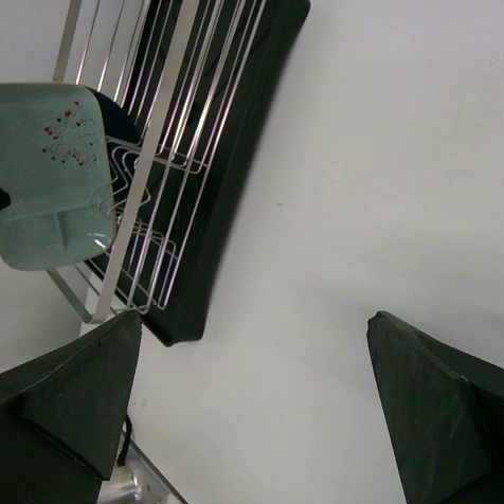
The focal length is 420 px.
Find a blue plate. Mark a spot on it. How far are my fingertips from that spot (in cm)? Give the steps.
Where the fingertips would meet: pixel (253, 320), depth ~ 14.9 cm
Blue plate: pixel (34, 137), depth ~ 41.3 cm
Forward = object depth - fingertip depth = 41.3 - 14.9 = 26.4 cm
Right of the fingertips ~ -22.4 cm
Down from the fingertips ~ -14.4 cm
Straight-line distance = sqrt(forward**2 + right**2 + down**2) = sqrt(26.4**2 + (-22.4)**2 + (-14.4)**2) = 37.5 cm
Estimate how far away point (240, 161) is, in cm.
43.4
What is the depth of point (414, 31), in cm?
35.0
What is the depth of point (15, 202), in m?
0.422
